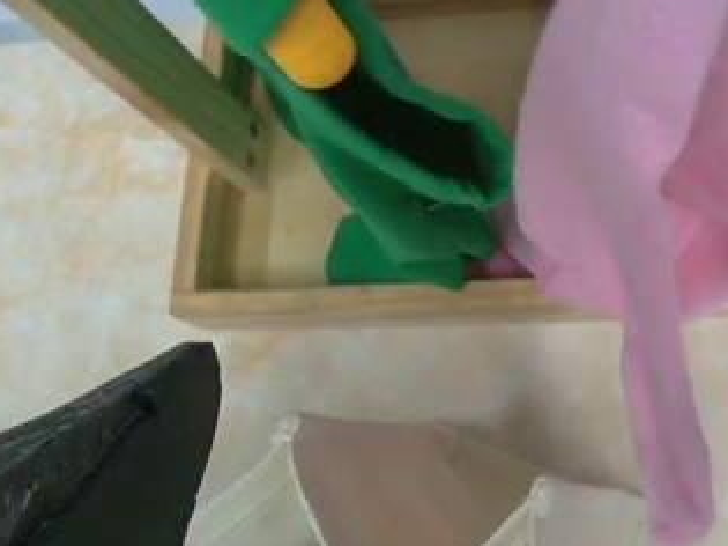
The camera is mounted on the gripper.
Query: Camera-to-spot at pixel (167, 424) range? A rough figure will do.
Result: 5 inches
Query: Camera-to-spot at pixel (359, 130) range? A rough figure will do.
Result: 11 inches
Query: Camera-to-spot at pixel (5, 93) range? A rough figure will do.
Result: 29 inches
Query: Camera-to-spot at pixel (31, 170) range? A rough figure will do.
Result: 28 inches
